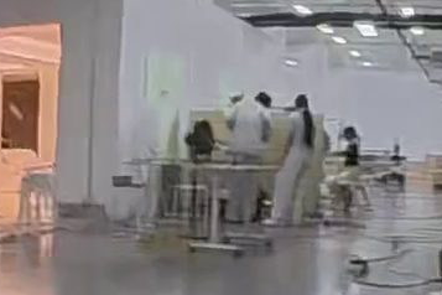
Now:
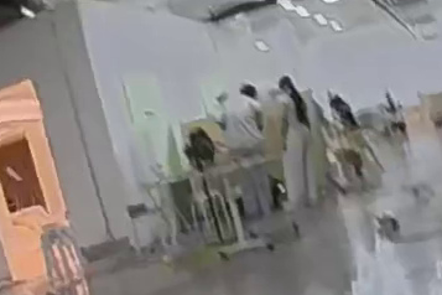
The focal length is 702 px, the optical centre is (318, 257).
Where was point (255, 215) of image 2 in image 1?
[234, 220]
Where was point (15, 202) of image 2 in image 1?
[9, 138]
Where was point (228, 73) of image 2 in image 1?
[250, 77]
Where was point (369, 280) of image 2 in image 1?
out of view
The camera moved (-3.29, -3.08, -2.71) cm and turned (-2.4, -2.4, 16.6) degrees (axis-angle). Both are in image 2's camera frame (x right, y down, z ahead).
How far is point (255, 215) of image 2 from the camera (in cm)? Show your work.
In image 1: (234, 220)
Lens distortion: small
Corrected for the turn = (234, 220) rotated by (2.4, 2.4, -16.6) degrees = (252, 212)
Parallax in x = 252 - 255 = -3 px, too small to triangulate
Depth ~ 686.5 cm
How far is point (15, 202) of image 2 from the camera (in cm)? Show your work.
In image 1: (9, 138)
Lens distortion: too large to triangulate
Depth ~ 779.7 cm
